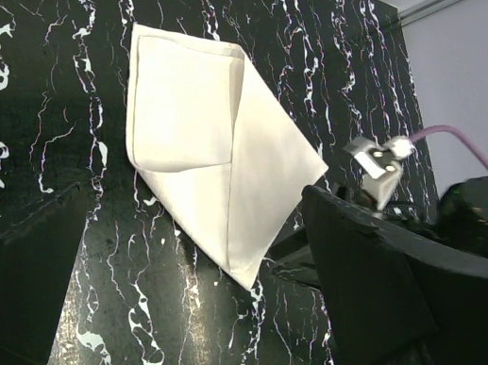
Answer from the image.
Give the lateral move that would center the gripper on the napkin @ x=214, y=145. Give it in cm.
1.9 to the right
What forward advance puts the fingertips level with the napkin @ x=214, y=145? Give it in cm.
23.2
